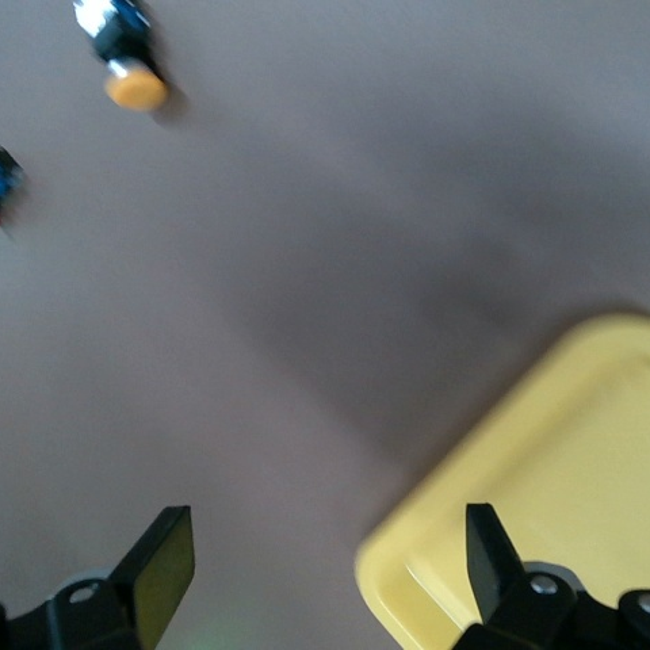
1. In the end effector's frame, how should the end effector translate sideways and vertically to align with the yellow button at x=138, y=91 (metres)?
Left by 0.150 m, up by 0.205 m.
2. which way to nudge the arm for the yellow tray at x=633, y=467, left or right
Right.
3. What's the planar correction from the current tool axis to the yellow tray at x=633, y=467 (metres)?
Right by 0.157 m, down by 0.029 m.
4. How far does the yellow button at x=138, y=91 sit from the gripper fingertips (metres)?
Roughly 0.349 m.
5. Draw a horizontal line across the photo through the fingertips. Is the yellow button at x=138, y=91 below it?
No.
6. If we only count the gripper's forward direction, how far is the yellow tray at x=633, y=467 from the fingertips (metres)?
Roughly 0.112 m.
